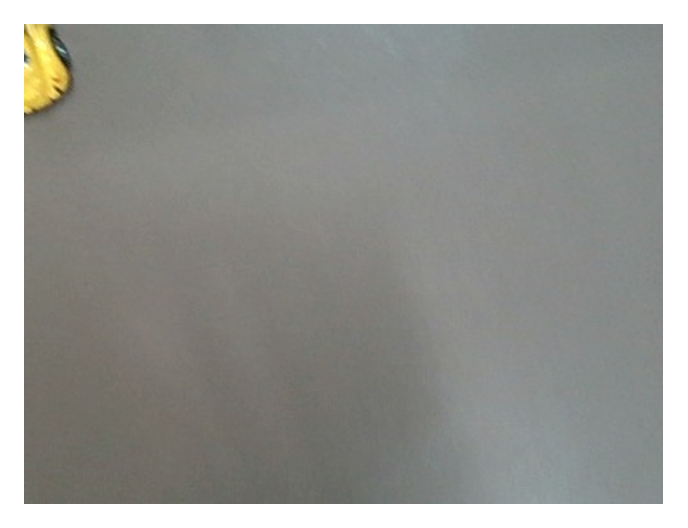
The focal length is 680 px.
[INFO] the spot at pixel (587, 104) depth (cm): 35
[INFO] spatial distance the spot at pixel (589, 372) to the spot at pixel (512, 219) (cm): 9
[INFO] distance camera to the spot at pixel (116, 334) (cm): 37
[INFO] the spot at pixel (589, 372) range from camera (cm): 38
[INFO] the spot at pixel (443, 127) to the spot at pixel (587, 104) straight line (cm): 7
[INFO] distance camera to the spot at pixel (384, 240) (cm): 36
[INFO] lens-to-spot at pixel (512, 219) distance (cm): 36
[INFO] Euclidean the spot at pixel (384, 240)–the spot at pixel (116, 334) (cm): 16
